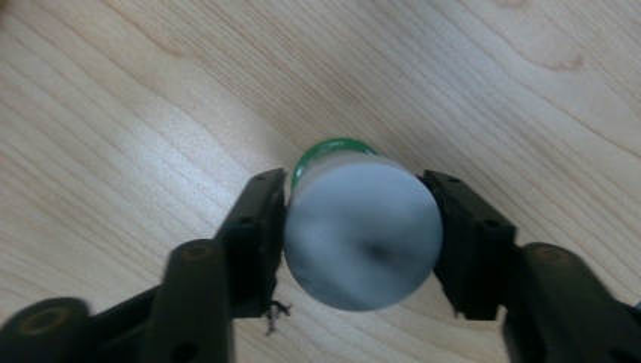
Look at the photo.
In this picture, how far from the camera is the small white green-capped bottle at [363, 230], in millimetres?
Maybe 81 millimetres.
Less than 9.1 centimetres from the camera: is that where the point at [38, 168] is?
no
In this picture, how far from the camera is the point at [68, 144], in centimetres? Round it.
Depth: 12 centimetres.
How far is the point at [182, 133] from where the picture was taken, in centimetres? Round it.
Estimated at 12 centimetres.
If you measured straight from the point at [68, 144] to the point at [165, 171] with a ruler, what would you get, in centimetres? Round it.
~4 centimetres
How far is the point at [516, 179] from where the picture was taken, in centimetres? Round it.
Looks like 14 centimetres.
